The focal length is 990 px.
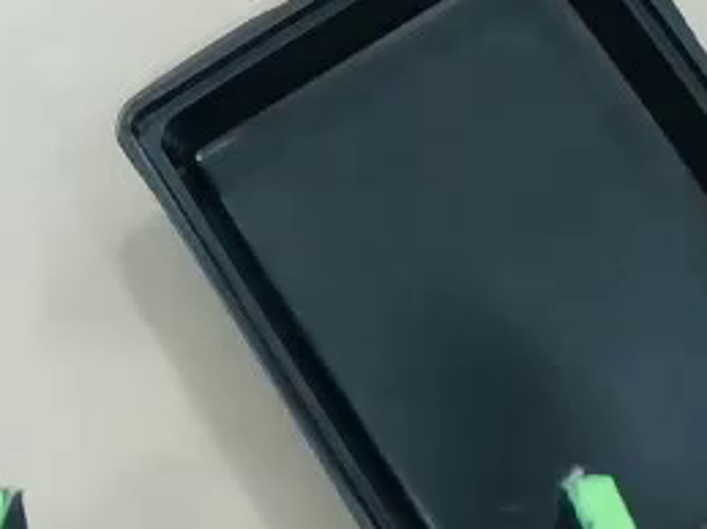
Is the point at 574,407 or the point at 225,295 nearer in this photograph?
the point at 225,295

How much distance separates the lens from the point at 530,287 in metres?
0.261

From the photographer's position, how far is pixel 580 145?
10.39 inches

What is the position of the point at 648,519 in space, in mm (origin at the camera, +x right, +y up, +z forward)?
(80, -69, 252)

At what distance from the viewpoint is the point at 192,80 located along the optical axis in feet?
0.803

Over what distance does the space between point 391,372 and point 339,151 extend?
6.2 centimetres

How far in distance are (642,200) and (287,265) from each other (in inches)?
3.88

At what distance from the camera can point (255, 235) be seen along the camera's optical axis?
265 millimetres

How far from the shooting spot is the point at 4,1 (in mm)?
281

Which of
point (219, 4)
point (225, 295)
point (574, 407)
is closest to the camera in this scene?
point (225, 295)

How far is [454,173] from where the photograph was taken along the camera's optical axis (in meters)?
0.266

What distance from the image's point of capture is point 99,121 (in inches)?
10.80

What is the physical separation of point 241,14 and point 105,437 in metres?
0.126

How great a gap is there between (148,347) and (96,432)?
28 millimetres

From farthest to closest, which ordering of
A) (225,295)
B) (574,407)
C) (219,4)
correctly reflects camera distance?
(219,4), (574,407), (225,295)

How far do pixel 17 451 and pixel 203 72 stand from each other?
0.391ft

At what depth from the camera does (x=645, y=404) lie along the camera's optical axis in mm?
255

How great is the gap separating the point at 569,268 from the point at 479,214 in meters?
0.029

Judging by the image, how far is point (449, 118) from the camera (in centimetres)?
26.7

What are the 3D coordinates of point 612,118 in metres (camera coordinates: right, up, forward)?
(0.072, 0.040, 0.264)

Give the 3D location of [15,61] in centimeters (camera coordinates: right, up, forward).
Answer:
(-10.1, 6.0, 27.8)

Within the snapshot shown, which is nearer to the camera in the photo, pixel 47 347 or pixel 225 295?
pixel 225 295
